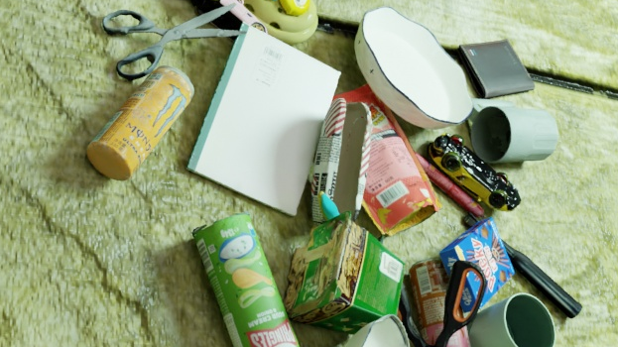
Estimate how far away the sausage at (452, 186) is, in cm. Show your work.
Edges: (418, 159), (485, 216)
True size ≈ 12.4 cm
Apparent size = √((485 - 418)² + (216 - 159)²) = 88 px
Focal length ≈ 910 px
Depth = focal length × true size / apparent size = 910 × 12.4 / 88 = 128.2 cm
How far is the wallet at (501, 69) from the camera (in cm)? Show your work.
Edges: (458, 47), (533, 89)
True size ≈ 13.5 cm
Apparent size = √((533 - 458)² + (89 - 47)²) = 86 px
Depth = focal length × true size / apparent size = 910 × 13.5 / 86 = 142.8 cm
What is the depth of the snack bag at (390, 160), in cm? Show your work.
Edges: (343, 92), (410, 227)
True size ≈ 19.9 cm
Apparent size = √((410 - 343)² + (227 - 92)²) = 151 px
Depth = focal length × true size / apparent size = 910 × 19.9 / 151 = 119.9 cm
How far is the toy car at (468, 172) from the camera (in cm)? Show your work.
Edges: (434, 139), (517, 207)
True size ≈ 15.2 cm
Apparent size = √((517 - 434)² + (207 - 139)²) = 107 px
Depth = focal length × true size / apparent size = 910 × 15.2 / 107 = 129.3 cm
